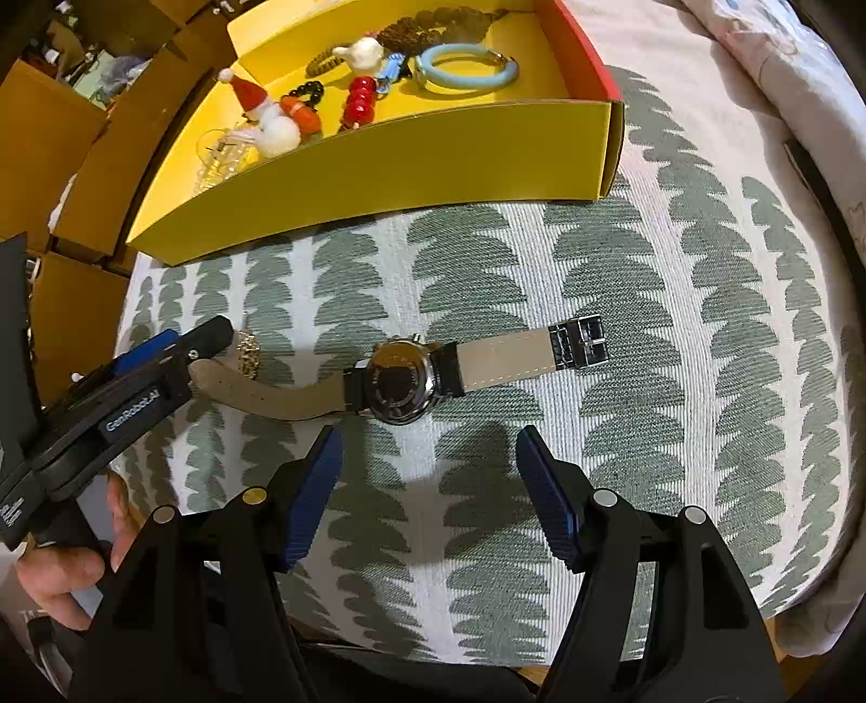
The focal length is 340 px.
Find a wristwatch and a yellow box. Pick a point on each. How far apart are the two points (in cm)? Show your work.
Wristwatch: at (404, 377), depth: about 14.4 cm
Yellow box: at (539, 138), depth: about 9.6 cm
Gap across the image: about 9.9 cm
Depth gap = 14.4 - 9.6 = 4.8 cm
Distance = sqrt(gap across the image^2 + depth gap^2) = sqrt(9.9^2 + 4.8^2) = 11.0 cm
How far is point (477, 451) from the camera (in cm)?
13.7
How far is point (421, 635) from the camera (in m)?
0.129
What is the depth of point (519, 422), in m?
0.133
